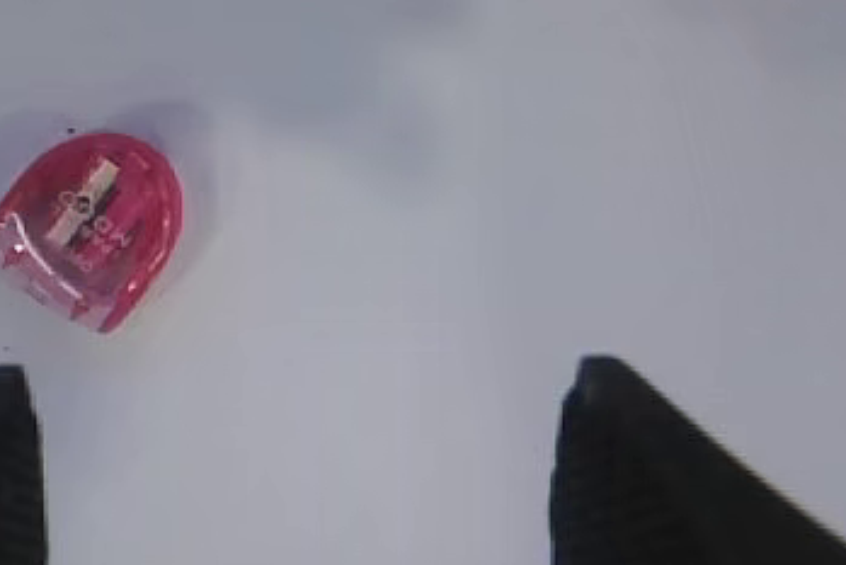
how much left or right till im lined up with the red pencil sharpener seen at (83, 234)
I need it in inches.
Left: 1.7 inches.
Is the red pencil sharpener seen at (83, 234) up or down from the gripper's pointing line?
Down.
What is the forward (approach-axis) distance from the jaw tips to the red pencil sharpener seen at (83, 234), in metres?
0.126 metres.
